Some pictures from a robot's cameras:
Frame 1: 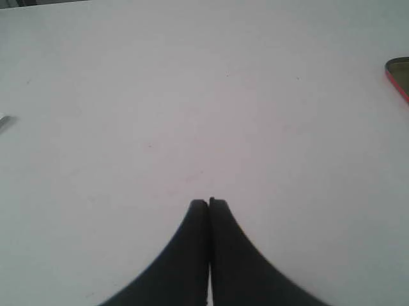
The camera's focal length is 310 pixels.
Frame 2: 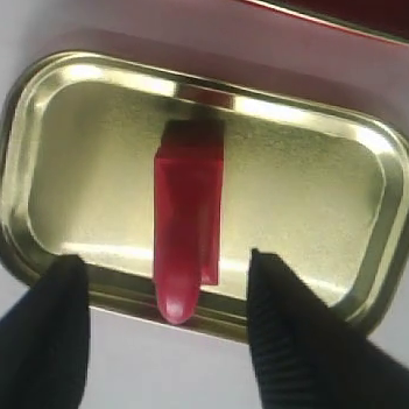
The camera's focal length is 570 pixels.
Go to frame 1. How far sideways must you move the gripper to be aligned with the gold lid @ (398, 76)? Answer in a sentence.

The off-center distance of the gold lid @ (398, 76) from the gripper centerline is 225 mm to the right.

